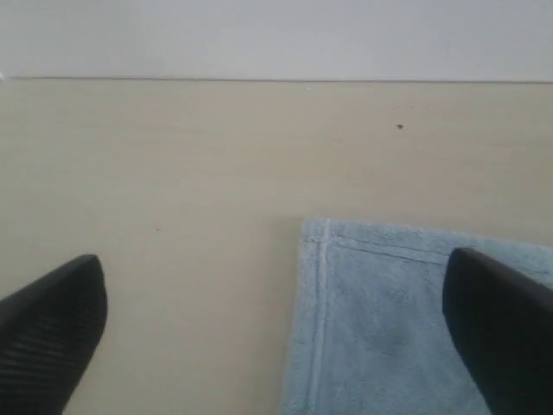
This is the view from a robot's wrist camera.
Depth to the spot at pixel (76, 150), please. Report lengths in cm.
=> 41.5 cm.
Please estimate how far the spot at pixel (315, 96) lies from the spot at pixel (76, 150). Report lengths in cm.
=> 23.6 cm.
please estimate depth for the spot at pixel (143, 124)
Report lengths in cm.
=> 41.3 cm.
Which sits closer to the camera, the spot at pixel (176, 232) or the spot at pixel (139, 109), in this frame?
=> The spot at pixel (176, 232).
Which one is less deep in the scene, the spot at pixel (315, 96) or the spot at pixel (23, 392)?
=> The spot at pixel (23, 392).
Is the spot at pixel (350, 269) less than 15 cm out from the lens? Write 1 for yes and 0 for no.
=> 0
